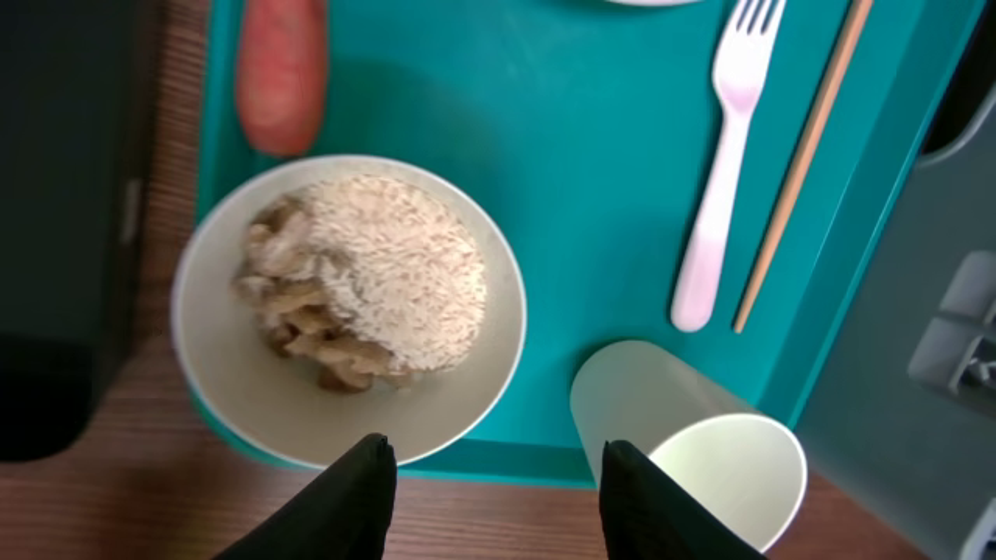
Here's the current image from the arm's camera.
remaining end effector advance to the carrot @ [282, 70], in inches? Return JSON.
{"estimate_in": 4.2}
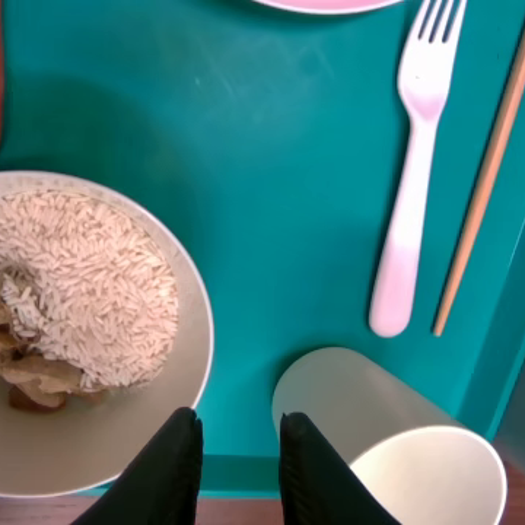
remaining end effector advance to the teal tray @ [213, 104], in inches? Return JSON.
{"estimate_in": 5.3}
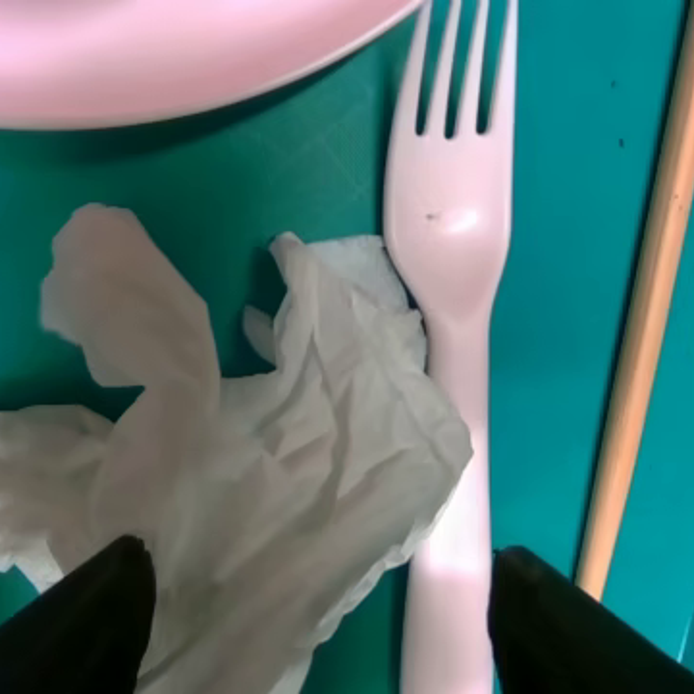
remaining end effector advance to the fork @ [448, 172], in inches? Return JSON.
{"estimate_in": 1.9}
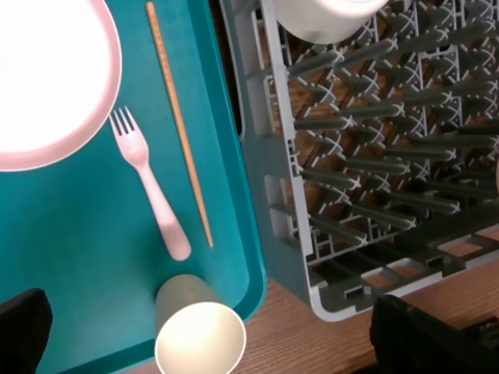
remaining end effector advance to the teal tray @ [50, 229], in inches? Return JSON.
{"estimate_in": 7.5}
